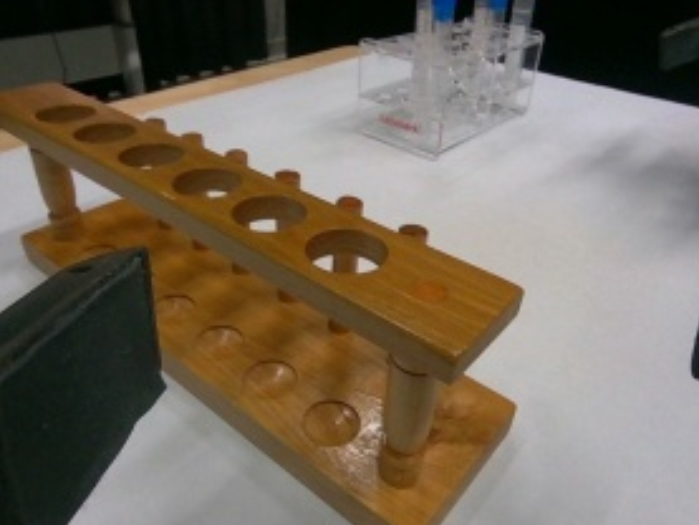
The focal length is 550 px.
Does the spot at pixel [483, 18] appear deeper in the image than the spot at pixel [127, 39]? no
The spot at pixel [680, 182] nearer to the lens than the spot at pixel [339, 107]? yes
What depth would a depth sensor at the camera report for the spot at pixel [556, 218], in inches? 13.5
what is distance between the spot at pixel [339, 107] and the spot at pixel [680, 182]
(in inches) 11.3
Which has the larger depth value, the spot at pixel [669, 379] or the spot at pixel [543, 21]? spot at pixel [543, 21]
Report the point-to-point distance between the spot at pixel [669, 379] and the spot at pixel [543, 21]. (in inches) 37.9
